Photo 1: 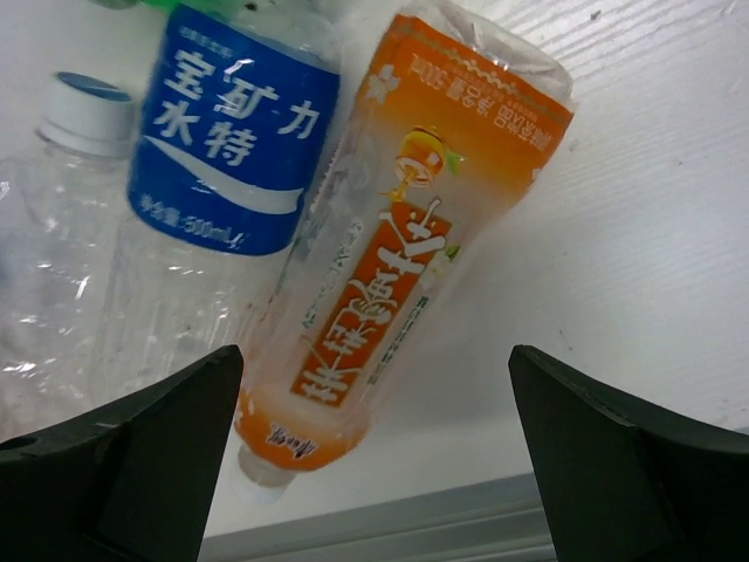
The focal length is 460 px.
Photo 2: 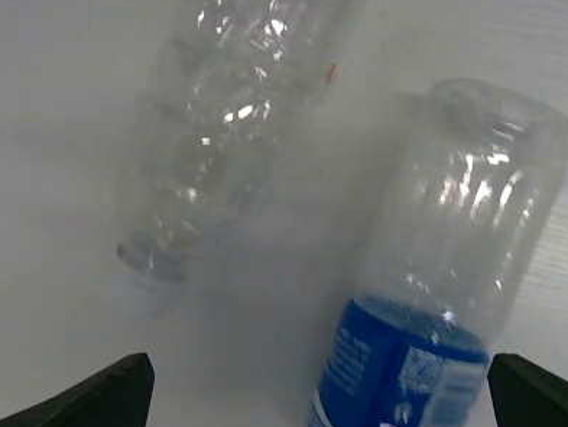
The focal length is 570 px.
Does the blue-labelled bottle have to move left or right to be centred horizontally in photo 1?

right

